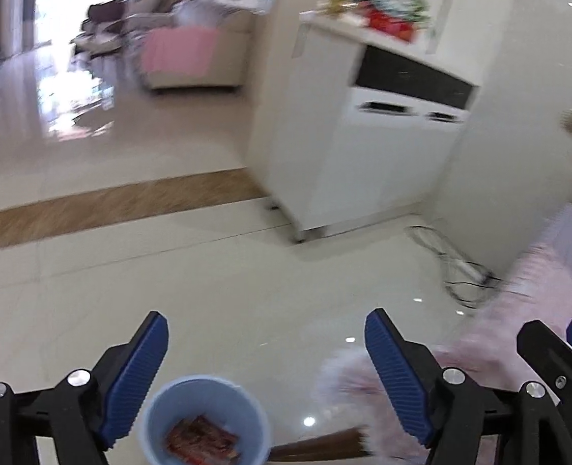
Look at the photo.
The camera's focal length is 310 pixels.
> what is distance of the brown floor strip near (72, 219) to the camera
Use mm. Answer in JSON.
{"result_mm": 1068}
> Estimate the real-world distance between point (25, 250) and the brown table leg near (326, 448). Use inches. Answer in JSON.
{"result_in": 46.5}
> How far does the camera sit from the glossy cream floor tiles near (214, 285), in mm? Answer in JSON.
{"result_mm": 1044}
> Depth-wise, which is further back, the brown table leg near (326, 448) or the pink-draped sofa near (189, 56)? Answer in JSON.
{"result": "pink-draped sofa"}
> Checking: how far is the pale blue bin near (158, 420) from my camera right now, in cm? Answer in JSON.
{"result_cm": 53.1}
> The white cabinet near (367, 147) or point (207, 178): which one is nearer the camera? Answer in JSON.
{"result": "white cabinet near (367, 147)"}
